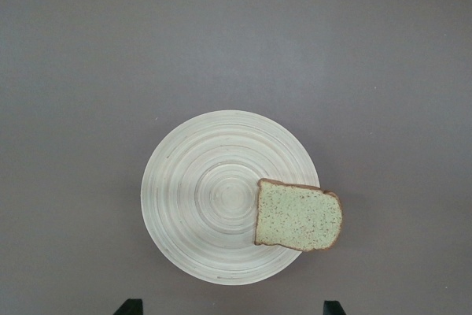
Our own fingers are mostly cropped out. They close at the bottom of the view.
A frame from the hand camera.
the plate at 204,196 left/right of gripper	Left.
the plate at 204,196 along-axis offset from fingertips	37 cm.
